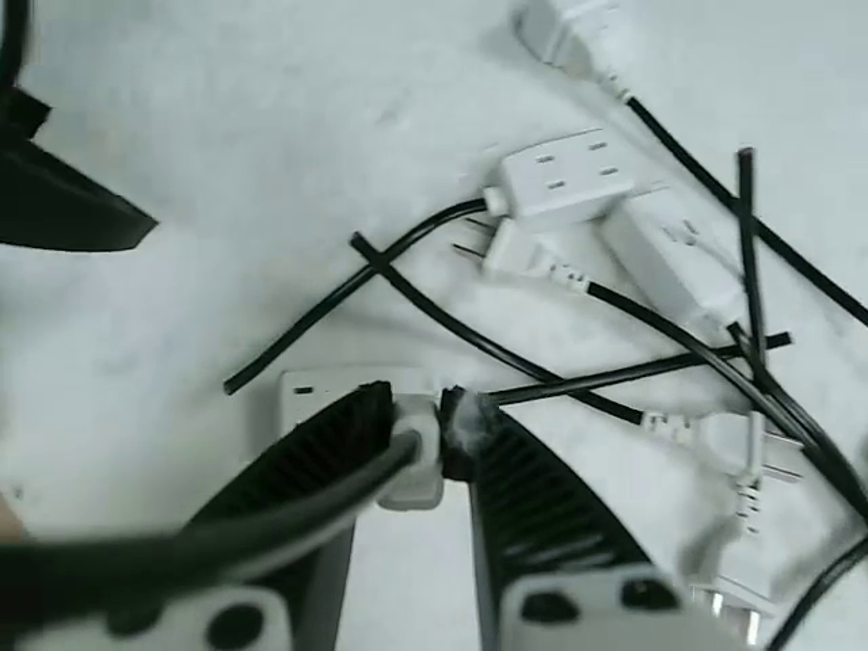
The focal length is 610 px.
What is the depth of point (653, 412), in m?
0.222
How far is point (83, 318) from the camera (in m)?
0.231
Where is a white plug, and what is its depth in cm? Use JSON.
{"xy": [556, 183], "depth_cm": 23.3}
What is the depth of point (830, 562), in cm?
20.5
